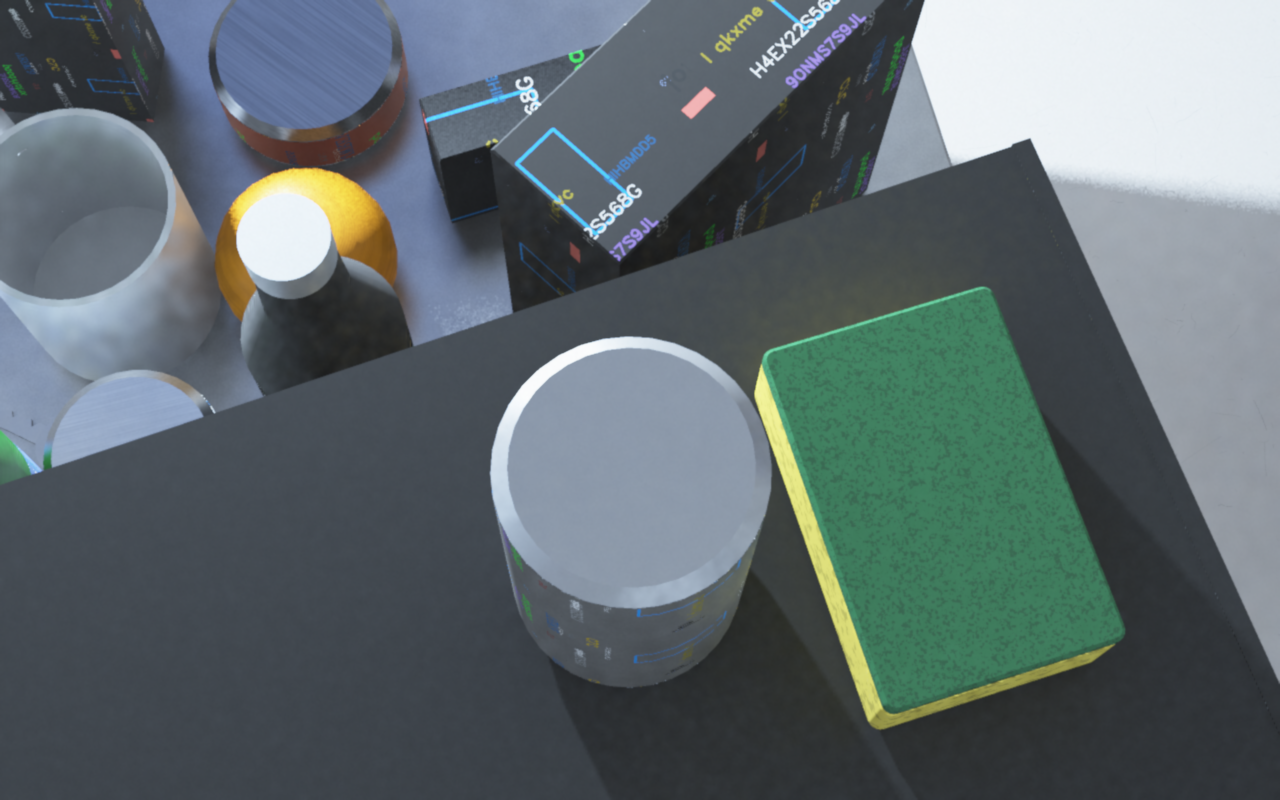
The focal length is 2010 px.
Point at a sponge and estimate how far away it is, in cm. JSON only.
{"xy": [934, 507], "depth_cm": 55.6}
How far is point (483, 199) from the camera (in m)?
0.88
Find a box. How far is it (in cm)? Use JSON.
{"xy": [696, 135], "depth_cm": 67.6}
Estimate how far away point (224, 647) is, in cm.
57.8
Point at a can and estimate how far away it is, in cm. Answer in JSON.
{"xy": [629, 507], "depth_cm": 46.6}
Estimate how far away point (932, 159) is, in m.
0.91
